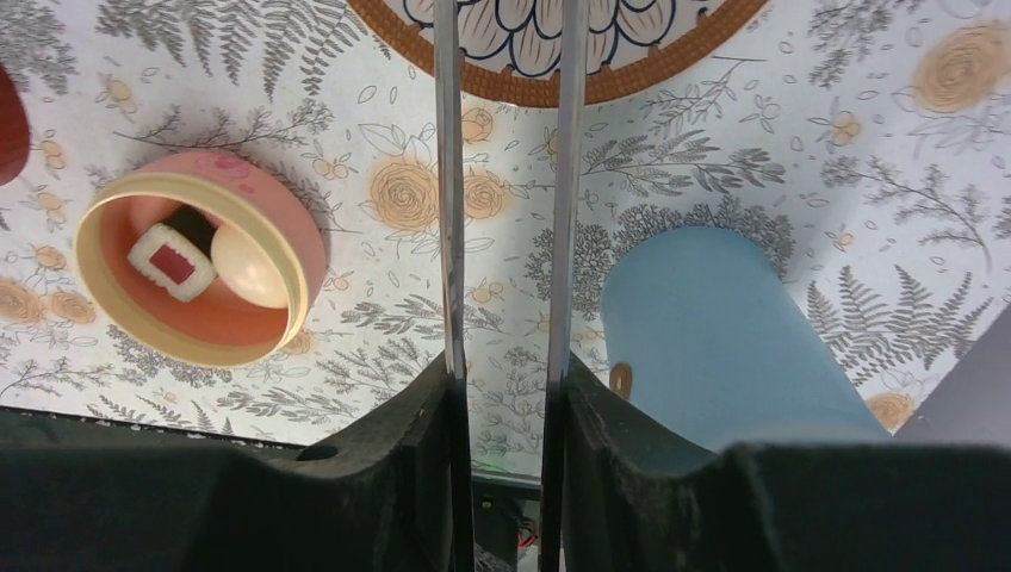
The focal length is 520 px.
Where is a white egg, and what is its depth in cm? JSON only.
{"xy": [243, 267], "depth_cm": 26.7}
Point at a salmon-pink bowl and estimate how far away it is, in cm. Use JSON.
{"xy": [212, 330], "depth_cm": 30.7}
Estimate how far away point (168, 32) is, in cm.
24.6
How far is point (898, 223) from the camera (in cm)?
28.6
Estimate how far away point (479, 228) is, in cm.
29.9
